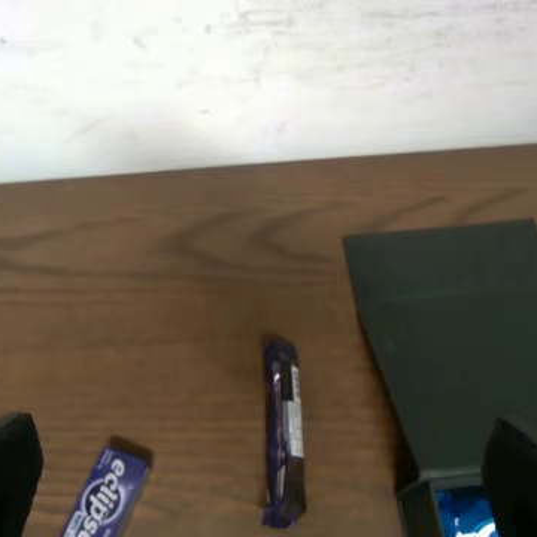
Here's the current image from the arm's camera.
Query: To widen the gap between the small blue Eclipse gum packet near (x=120, y=475) and the blue Oreo packet near (x=464, y=506) by nudging only the blue Oreo packet near (x=464, y=506), which side of the blue Oreo packet near (x=464, y=506) do you touch, left or right, in the camera's view?
Result: left
Query: Is it false or true that the blue Oreo packet near (x=464, y=506) lies on the side of the small blue Eclipse gum packet near (x=120, y=475) opposite the left?
Result: true
